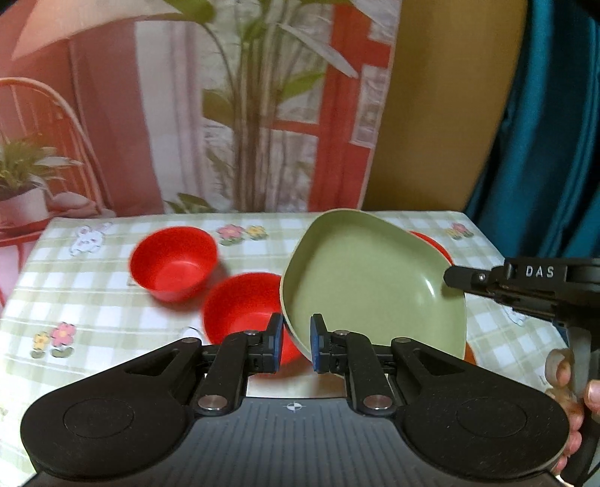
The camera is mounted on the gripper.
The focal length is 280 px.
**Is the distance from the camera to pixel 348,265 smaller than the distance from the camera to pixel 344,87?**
yes

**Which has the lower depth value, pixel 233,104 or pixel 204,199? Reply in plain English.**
Checking pixel 233,104 against pixel 204,199, the one with less depth is pixel 233,104.

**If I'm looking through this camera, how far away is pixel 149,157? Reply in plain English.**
The distance between the lens and pixel 149,157 is 39 centimetres.

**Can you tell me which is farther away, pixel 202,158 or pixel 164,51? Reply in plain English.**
For pixel 202,158 versus pixel 164,51, the deeper object is pixel 202,158.

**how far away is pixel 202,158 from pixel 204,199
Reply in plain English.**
Straight-line distance, pixel 204,199 to pixel 202,158: 9 centimetres.

